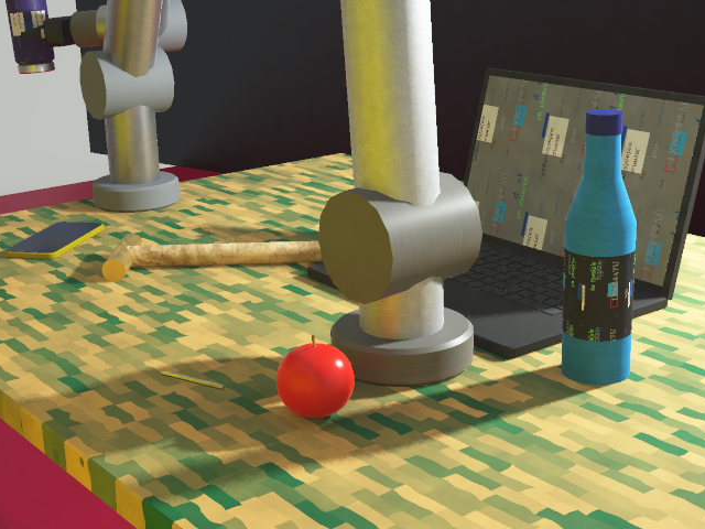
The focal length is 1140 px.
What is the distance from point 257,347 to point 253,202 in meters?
0.583

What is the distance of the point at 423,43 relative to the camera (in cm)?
94.3

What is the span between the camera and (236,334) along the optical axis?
112.4 cm

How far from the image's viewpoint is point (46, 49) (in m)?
1.883

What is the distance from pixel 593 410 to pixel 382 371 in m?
0.181

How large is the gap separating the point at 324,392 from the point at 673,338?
0.371 metres

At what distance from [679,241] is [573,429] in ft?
1.098

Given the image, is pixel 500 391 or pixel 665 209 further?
pixel 665 209

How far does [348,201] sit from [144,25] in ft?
2.207

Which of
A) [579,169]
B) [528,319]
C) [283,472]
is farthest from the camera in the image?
[579,169]

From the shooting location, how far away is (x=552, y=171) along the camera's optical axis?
50.77 inches

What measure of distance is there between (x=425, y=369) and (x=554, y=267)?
0.337 m

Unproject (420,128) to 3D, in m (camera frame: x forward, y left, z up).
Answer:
(0.955, -0.057, 0.114)

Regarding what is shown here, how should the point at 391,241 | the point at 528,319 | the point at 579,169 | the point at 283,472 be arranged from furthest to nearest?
the point at 579,169
the point at 528,319
the point at 391,241
the point at 283,472

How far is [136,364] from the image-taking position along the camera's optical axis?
105.7 cm

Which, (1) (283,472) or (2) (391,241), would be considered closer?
(1) (283,472)

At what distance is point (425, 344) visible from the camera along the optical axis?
98.4 centimetres

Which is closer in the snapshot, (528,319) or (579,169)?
(528,319)

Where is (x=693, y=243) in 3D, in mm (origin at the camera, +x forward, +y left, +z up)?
(1379, -416, 26)

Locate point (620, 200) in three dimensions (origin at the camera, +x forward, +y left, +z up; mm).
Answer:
(939, -223, 54)

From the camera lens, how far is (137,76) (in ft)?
5.144

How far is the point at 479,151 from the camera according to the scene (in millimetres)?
1387

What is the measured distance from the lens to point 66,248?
141.9 centimetres
